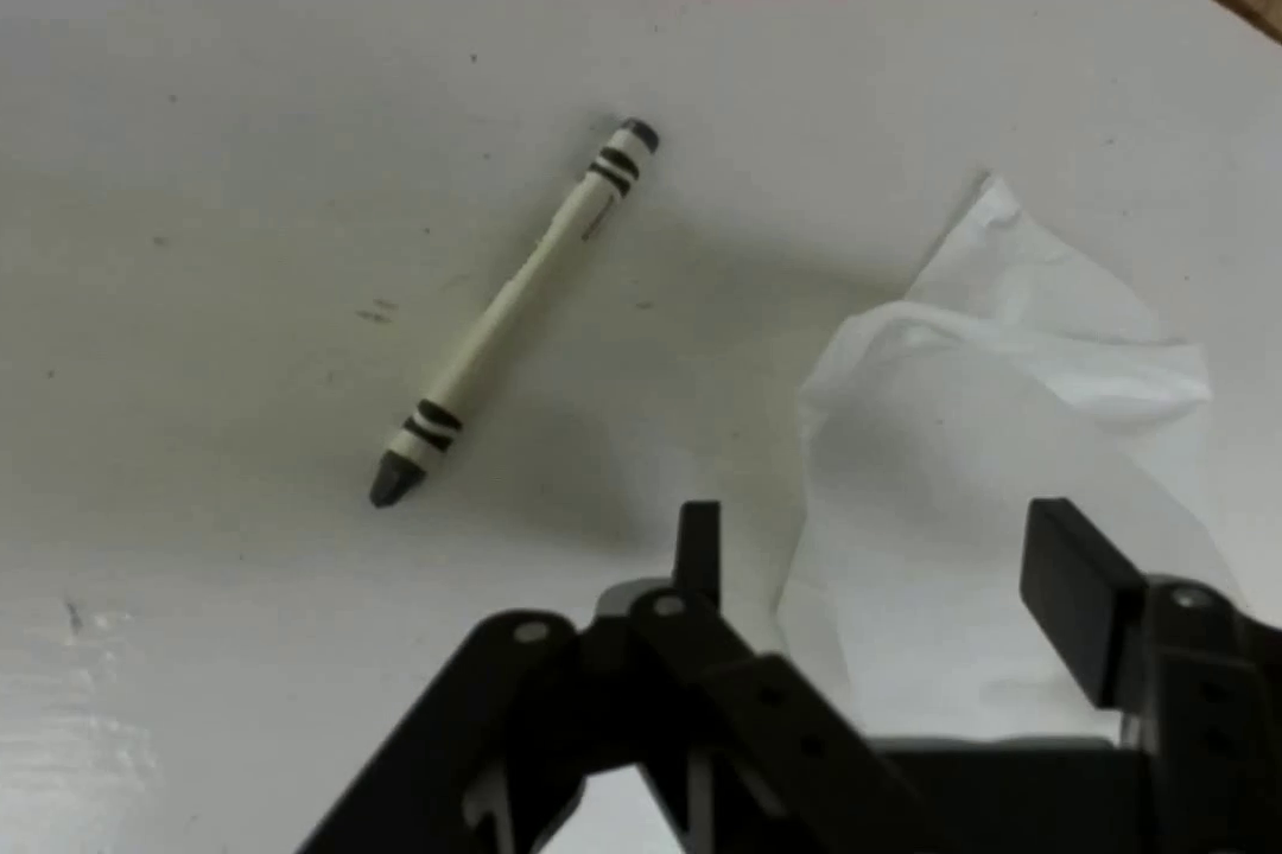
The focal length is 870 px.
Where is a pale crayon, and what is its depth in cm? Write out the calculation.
Location: (509, 307)
Edges: (375, 506), (649, 126)
Size in pixels = √((649 - 375)² + (506 - 126)²) = 468 px
Real size ≈ 9.0 cm
Distance from the camera = focal length × real size / size in pixels = 870 × 9.0 / 468 = 16.7 cm
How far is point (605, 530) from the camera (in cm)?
17.6
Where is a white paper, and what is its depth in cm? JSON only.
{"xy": [951, 475], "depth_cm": 21.5}
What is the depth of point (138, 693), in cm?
14.2
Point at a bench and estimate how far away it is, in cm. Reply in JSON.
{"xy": [194, 392], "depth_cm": 14.5}
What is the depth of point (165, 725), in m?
0.14
